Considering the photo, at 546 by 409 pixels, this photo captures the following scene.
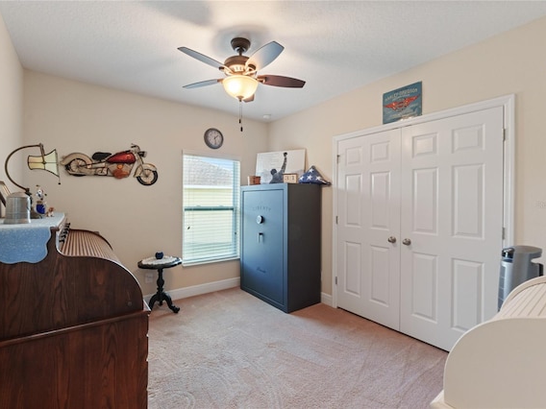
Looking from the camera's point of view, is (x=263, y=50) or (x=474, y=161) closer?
(x=263, y=50)

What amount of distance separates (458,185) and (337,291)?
1727 millimetres

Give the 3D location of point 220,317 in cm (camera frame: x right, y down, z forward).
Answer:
(-59, 126, 298)

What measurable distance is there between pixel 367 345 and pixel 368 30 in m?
2.60

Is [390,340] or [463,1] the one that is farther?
[390,340]

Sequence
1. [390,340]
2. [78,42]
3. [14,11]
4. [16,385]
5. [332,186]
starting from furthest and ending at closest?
1. [332,186]
2. [390,340]
3. [78,42]
4. [14,11]
5. [16,385]

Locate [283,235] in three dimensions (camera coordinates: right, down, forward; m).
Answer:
(0.11, 0.37, 3.19)

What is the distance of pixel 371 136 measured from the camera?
9.53ft

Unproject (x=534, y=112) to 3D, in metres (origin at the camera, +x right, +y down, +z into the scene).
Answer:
(1.83, -0.64, 1.95)

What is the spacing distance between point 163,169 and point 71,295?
2355 mm

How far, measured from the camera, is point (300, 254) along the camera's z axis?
3257 millimetres

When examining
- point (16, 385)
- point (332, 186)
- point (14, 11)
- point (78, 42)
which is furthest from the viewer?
point (332, 186)

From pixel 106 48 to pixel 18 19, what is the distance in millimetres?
533

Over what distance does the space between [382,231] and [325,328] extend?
116cm

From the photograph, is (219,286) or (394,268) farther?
(219,286)

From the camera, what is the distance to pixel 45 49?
84.7 inches

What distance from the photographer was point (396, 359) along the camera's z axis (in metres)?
2.25

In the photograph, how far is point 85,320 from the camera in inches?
47.6

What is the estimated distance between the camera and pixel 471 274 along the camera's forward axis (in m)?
2.26

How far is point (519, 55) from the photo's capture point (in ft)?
6.58

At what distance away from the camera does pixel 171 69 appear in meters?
2.53

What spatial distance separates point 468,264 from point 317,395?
5.22 ft

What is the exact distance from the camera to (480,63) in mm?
2189
